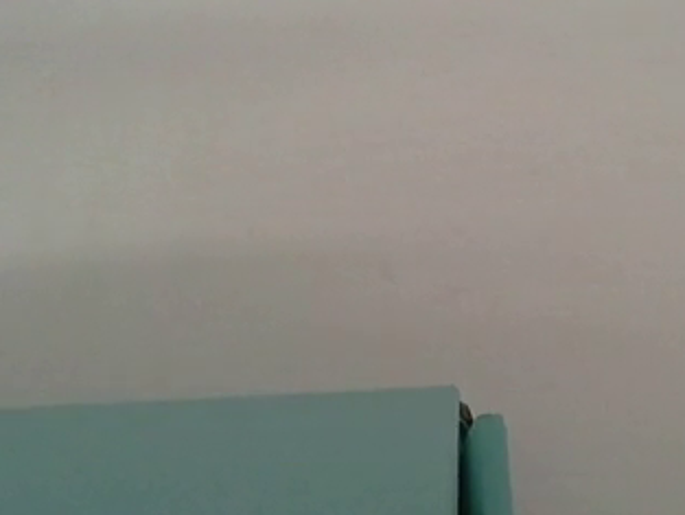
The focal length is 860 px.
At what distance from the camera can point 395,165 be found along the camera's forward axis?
20.3 cm

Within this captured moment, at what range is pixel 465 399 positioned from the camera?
6.85 inches

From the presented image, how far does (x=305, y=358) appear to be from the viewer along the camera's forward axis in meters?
0.18

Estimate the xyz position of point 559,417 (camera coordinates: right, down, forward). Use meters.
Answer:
(0.044, 0.033, 0.170)

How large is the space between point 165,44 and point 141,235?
0.06m

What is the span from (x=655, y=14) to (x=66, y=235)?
155mm

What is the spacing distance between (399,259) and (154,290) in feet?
0.18

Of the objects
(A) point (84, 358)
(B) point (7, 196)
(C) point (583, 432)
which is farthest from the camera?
(B) point (7, 196)

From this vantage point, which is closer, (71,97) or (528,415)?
(528,415)

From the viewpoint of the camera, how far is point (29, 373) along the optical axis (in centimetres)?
19.1

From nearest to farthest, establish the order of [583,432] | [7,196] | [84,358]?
[583,432] → [84,358] → [7,196]

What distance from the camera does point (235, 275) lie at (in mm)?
195

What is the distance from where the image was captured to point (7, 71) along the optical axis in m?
0.23

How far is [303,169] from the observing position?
20.6cm

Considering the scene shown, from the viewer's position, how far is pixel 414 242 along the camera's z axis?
19.2 cm

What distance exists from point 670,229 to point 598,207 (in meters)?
0.02

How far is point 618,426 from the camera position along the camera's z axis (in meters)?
0.17

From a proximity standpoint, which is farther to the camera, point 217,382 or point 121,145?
point 121,145

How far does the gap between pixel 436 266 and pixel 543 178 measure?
0.110 ft

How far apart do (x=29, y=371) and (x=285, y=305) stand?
0.183ft

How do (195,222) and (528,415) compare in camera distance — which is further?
(195,222)

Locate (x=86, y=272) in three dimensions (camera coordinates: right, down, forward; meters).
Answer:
(-0.057, 0.004, 0.200)

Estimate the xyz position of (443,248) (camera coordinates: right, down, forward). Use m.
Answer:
(0.023, -0.002, 0.191)
